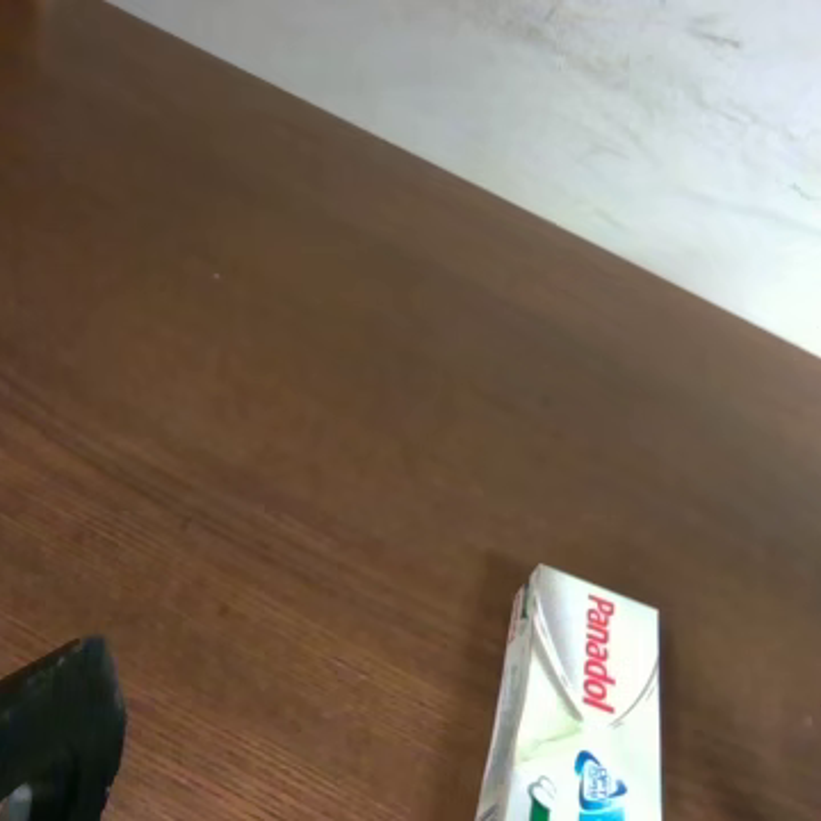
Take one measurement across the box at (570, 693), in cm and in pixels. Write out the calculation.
Actual size ≈ 5.4 cm
Edges: (500, 693), (657, 693)
Size in the image = 657 - 500 = 157 px
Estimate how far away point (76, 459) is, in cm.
27.5
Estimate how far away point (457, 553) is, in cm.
30.8
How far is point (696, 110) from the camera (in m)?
0.532
